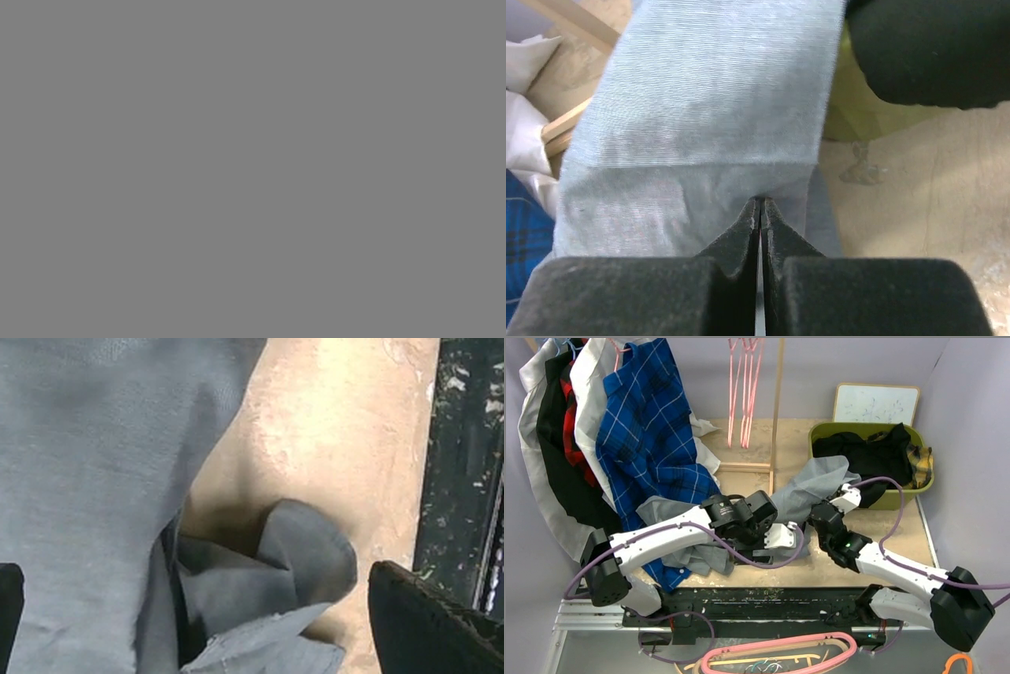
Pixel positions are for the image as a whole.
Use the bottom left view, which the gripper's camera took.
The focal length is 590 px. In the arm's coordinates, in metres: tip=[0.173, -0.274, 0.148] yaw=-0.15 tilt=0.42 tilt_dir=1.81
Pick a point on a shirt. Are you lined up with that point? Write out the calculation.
Shirt: pixel (10, 339)
Spot straight below the gripper: (254, 408)
Error right in the picture ≈ -0.061 m
Error up in the picture ≈ 0.050 m
Picture right, in the arm's axes = (cos(yaw), sin(yaw)) = (cos(-0.15), sin(-0.15)) = (0.989, -0.149)
Picture up, in the arm's axes = (-sin(yaw), cos(yaw)) = (0.149, 0.989)
Move = error right × picture right + error up × picture up = -0.061 × (0.989, -0.149) + 0.050 × (0.149, 0.989) = (-0.053, 0.059) m
Goal = tip + move = (0.173, -0.274) + (-0.053, 0.059) = (0.120, -0.215) m
Distance to move = √((-0.053)² + 0.059²) = 0.079 m
Lined up (within 0.02 m)? 0.079 ≥ 0.02, so no
